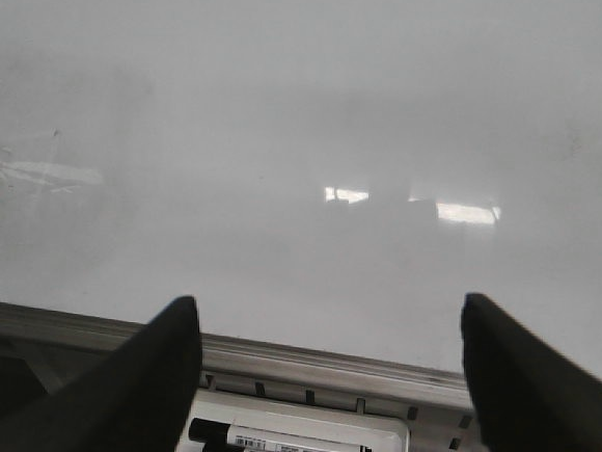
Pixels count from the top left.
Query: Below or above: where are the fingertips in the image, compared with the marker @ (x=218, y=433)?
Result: above
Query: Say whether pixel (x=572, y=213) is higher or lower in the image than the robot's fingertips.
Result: higher
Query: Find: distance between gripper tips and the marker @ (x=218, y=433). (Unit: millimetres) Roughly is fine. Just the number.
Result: 338
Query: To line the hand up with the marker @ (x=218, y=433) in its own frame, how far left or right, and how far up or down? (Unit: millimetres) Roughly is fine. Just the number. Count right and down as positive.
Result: (-90, 247)
